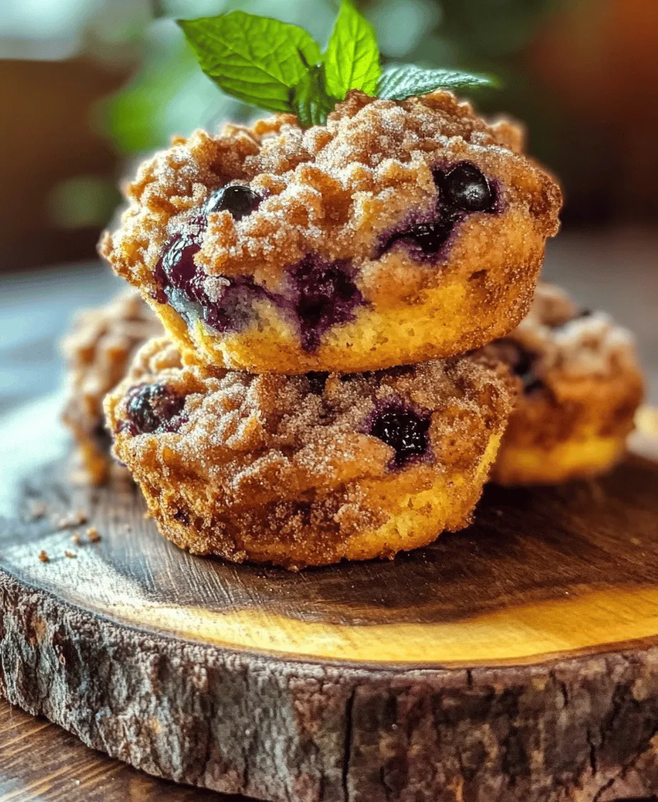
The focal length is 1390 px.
Q1. how long the muffin top @ x=319, y=190 in real life
A1. 71 mm or so.

Q2. what length is the blueberry muffin @ x=341, y=236
A2. It measures roughly 74 mm.

Q3. How far away does the muffin top @ x=319, y=190 sit from the point where this was shot?
A3. Estimated at 225 mm.

